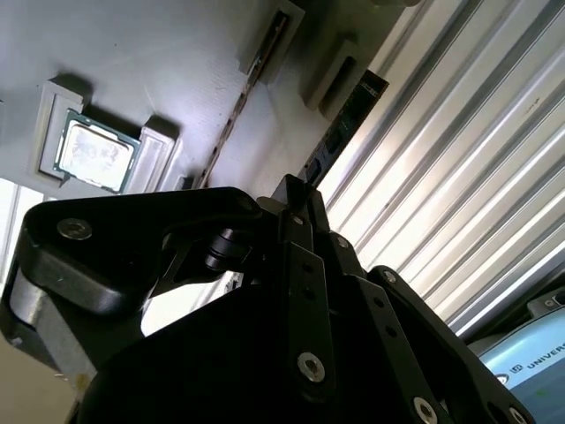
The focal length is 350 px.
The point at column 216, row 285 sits 10.4 inches from the camera.
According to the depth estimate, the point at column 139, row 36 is 6.5 inches from the camera.
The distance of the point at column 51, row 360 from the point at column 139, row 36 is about 5.8 inches.
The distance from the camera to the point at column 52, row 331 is 2.7 inches.
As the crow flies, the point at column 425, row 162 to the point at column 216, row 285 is 6.7 inches.
